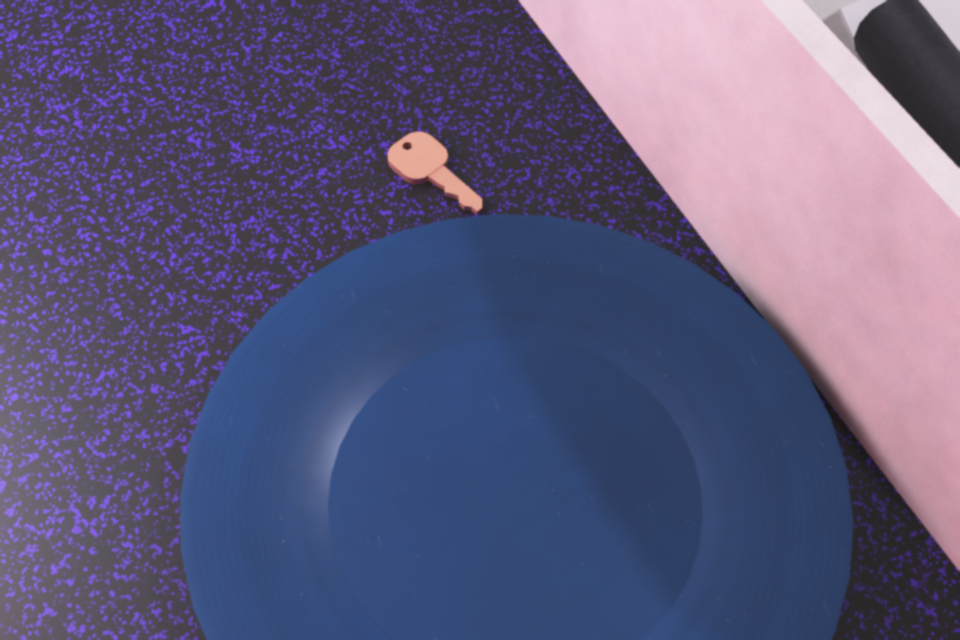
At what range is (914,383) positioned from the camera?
39.6cm

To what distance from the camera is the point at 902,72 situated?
42.5cm

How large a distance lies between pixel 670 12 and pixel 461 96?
0.112m

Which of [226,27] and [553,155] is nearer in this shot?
[553,155]

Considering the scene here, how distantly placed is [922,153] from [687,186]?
0.436 feet

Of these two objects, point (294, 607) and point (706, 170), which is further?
point (706, 170)

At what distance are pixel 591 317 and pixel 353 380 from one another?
87 mm

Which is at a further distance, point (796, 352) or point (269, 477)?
point (796, 352)

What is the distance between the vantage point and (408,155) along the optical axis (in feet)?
1.646

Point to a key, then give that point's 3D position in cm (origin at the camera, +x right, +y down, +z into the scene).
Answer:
(430, 168), at (-1.9, -5.9, 49.8)

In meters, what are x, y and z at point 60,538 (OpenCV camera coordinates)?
(-0.137, 0.071, 0.421)

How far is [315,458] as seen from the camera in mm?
430

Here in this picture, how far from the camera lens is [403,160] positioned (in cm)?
50.0

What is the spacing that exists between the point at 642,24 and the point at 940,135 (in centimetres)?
11.2

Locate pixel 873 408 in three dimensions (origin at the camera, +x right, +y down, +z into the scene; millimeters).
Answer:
(129, 29, 424)

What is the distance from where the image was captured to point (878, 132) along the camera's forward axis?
360 millimetres

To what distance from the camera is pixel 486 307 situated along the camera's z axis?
1.509ft

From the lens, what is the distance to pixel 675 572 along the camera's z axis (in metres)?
0.412
